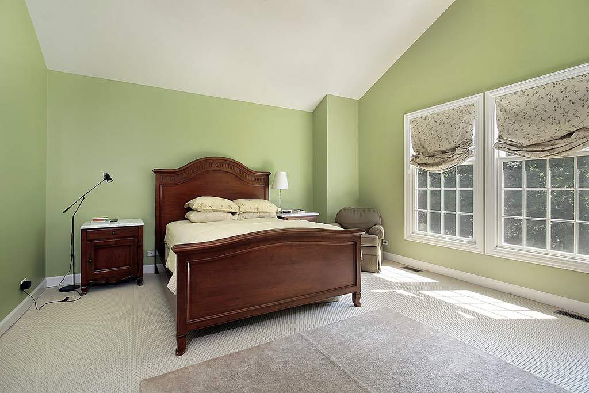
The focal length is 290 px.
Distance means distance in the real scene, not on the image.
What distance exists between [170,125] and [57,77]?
4.24ft

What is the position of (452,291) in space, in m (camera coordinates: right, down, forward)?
(1.73, 1.04, 3.17)

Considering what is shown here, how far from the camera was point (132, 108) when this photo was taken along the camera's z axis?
12.3 feet

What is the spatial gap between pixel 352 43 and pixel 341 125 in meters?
1.29

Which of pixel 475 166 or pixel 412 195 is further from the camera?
pixel 412 195

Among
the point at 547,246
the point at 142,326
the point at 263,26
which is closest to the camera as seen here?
the point at 142,326

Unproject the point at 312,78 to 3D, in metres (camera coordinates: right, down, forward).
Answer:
(0.26, -1.78, 4.36)

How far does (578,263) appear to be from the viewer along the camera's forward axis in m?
2.62

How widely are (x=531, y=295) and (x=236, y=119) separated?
4231 mm

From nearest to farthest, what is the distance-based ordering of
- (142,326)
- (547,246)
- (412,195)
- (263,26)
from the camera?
(142,326)
(547,246)
(263,26)
(412,195)

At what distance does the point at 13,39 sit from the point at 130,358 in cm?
278

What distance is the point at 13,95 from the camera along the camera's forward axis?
2457 mm

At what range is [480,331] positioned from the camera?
2.28 m

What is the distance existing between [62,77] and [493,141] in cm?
502

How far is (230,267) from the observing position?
84.7 inches

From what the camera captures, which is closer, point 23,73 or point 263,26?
point 23,73

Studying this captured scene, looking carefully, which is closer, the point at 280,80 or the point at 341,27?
the point at 341,27

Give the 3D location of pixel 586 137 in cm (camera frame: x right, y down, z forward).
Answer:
(254, -51, 252)

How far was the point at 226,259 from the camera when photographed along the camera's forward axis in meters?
2.14

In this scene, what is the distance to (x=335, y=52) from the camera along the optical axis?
3998mm

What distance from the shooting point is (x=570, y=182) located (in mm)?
2744

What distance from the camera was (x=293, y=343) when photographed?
208 centimetres

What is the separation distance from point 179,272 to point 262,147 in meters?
3.01
